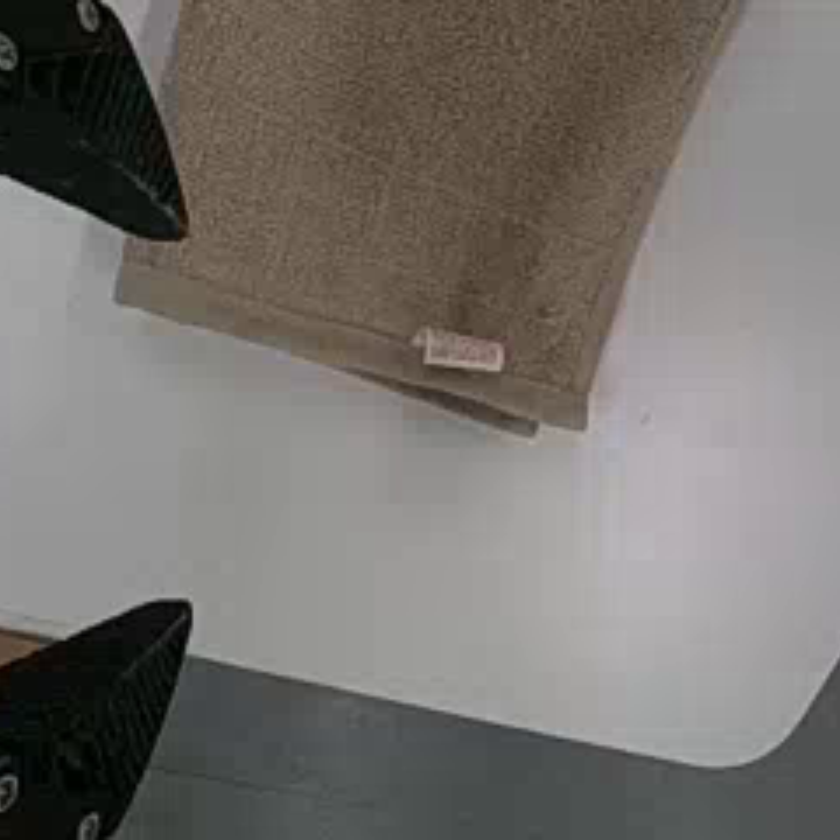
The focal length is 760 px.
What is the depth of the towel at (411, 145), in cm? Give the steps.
Real size ≈ 16.4 cm
Edges: (173, 68), (646, 223)
Size in pixels = sqrt((646 - 173)^2 + (223 - 68)^2) = 498 px
Depth = focal length * real size / size in pixels = 760 * 16.4 / 498 = 25.0 cm
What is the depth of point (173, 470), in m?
0.282
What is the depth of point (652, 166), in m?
0.269
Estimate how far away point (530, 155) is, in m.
0.260
